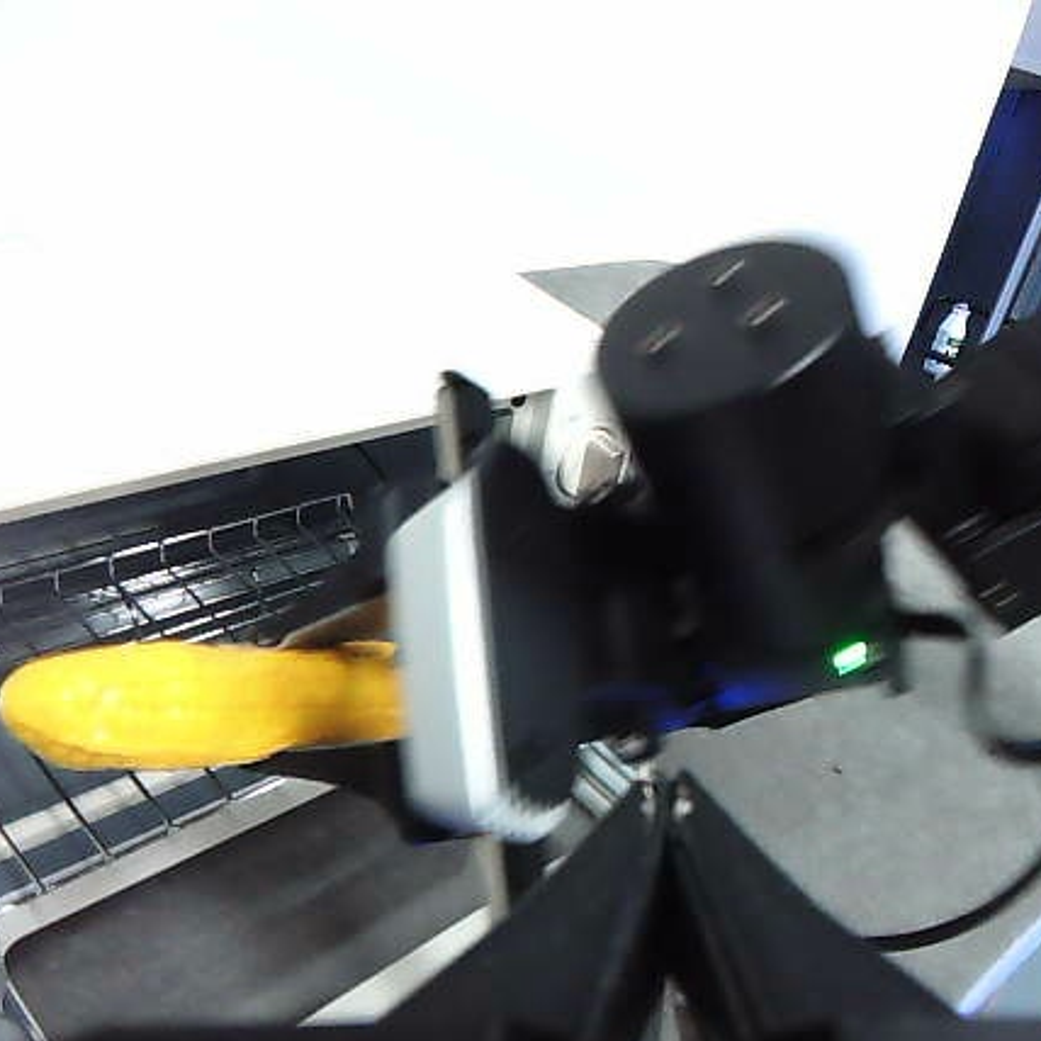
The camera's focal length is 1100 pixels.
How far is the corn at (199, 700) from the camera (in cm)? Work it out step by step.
Real size ≈ 2.4 cm
Edges: (199, 643), (199, 767)
Size in pixels = 767 - 643 = 124 px
Depth = focal length * real size / size in pixels = 1100 * 2.4 / 124 = 21.3 cm
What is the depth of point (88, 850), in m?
0.448
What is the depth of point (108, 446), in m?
0.363
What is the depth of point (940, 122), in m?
1.510
